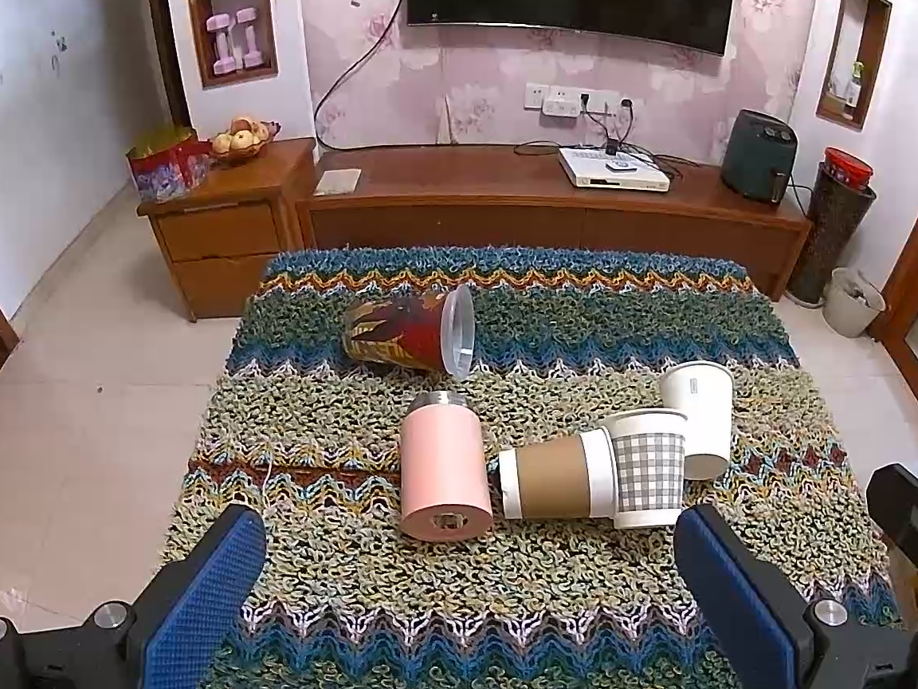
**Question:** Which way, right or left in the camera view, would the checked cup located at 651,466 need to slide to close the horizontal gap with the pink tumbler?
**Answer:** Left.

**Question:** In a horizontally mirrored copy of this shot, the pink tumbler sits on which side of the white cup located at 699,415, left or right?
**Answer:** Right.

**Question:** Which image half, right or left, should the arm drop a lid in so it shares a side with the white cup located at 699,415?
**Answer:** Right.

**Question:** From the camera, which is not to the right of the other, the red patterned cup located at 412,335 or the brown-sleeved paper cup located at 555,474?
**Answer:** The red patterned cup.

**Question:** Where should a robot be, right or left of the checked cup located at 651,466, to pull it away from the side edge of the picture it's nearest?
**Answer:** Left.

